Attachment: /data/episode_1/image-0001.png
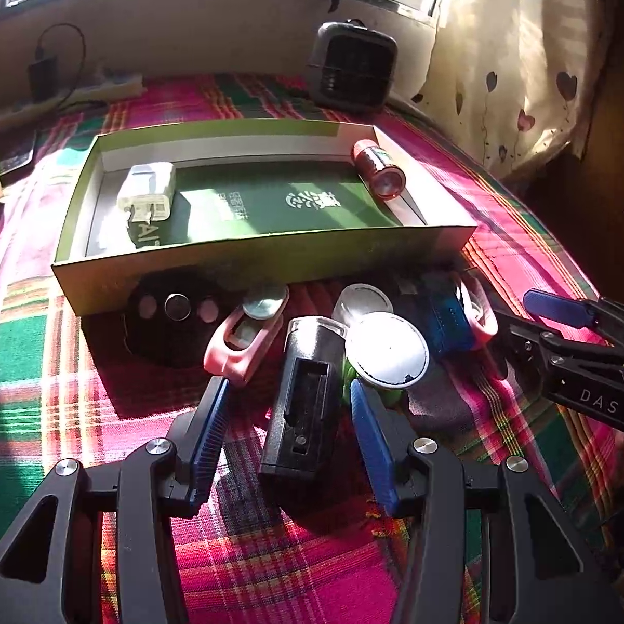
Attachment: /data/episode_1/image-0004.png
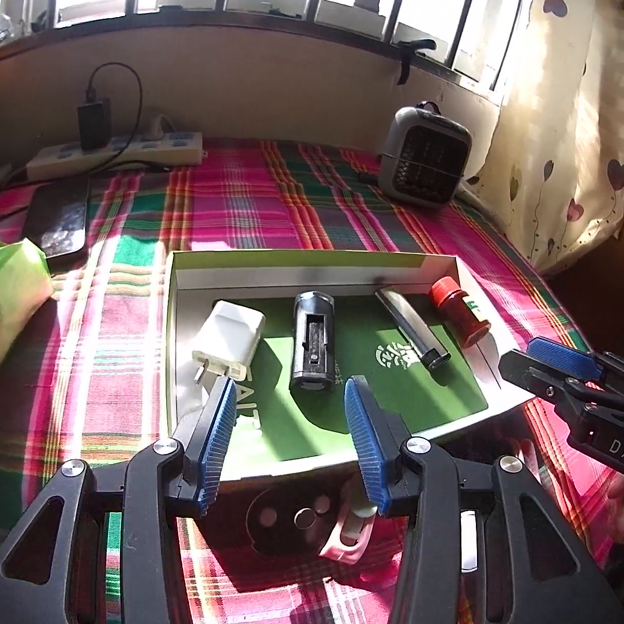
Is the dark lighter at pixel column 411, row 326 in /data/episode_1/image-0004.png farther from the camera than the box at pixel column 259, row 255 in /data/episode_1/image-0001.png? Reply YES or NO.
YES
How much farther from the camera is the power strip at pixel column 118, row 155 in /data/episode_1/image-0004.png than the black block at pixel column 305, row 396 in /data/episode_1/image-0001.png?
8.8 inches
